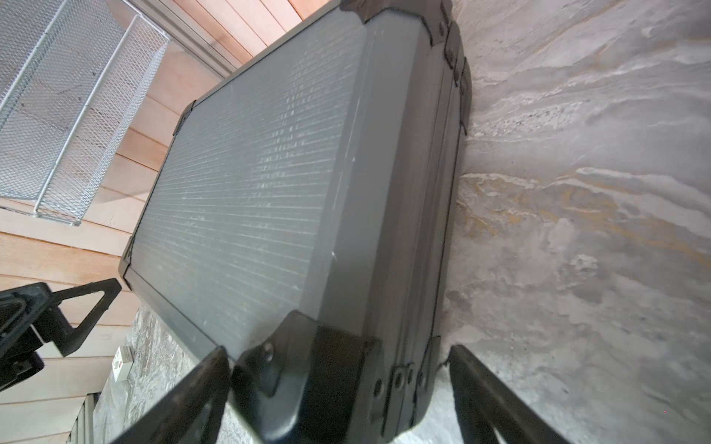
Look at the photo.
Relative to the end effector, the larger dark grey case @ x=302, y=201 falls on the left.
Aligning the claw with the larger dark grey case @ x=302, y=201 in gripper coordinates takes 1.7 cm left and 4.7 cm up.
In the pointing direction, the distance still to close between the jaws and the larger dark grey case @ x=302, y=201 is 3.5 cm.
